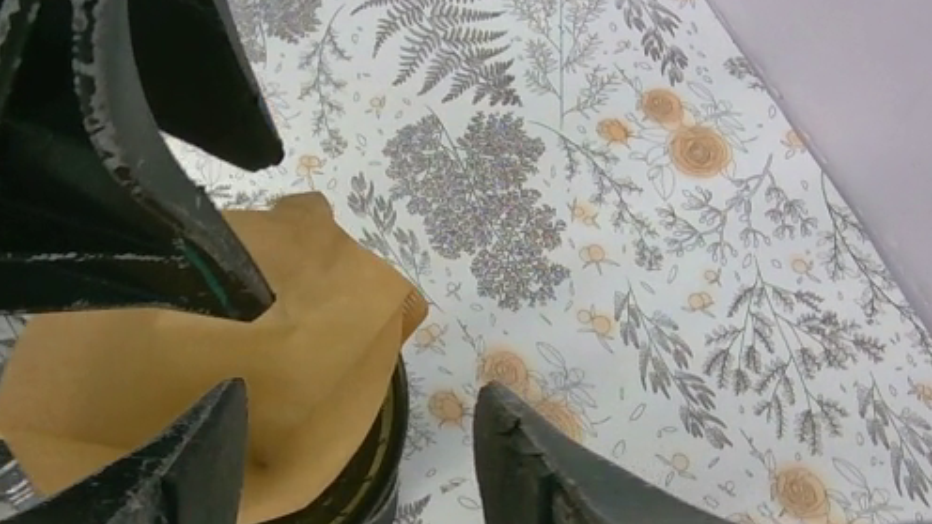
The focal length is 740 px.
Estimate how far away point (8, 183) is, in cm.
14.2
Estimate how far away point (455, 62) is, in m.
0.52
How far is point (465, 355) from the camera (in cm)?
44.0
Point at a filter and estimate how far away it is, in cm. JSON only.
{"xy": [250, 355], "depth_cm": 21.0}
